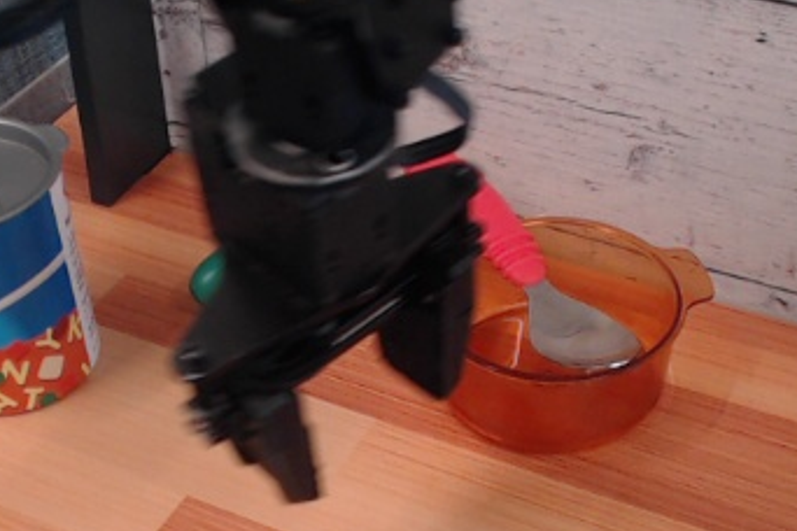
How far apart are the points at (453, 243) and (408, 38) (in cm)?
8.6
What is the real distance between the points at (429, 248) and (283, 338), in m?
0.05
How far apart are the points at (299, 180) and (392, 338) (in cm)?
10.8
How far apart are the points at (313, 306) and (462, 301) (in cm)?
5.6
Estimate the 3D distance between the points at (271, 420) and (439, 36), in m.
0.10
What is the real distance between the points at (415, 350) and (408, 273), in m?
0.04
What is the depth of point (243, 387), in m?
0.36
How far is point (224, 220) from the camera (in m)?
0.37
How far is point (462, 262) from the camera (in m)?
0.39
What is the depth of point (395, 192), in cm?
38.2
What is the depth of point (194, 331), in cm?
35.3
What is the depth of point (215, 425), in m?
0.36
